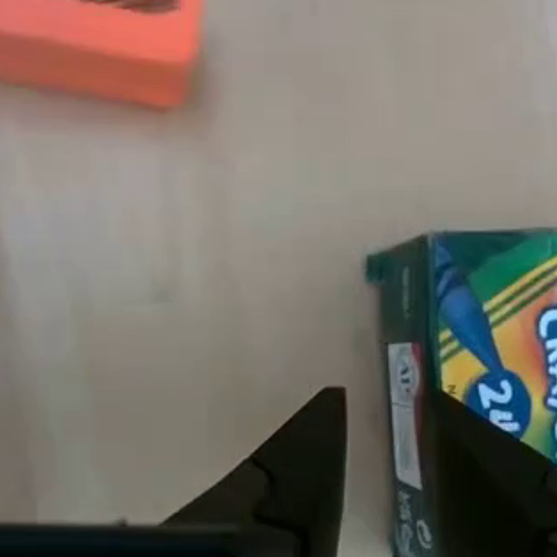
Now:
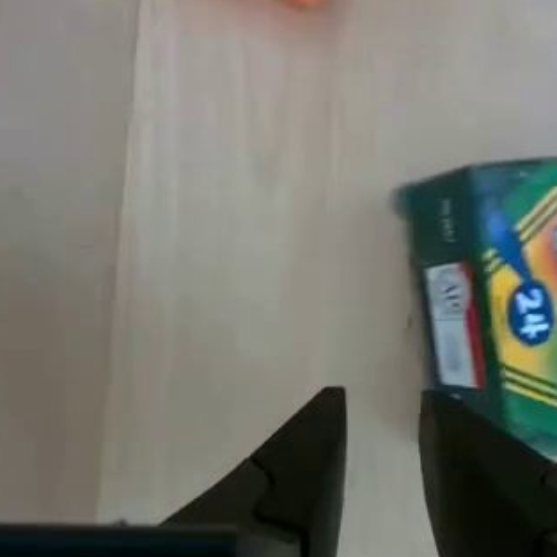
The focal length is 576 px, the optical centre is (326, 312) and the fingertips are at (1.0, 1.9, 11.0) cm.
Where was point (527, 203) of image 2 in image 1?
[502, 280]
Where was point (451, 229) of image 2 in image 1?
[408, 303]
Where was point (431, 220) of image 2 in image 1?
[395, 290]
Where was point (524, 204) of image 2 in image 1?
[497, 281]
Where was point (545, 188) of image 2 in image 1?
[527, 264]
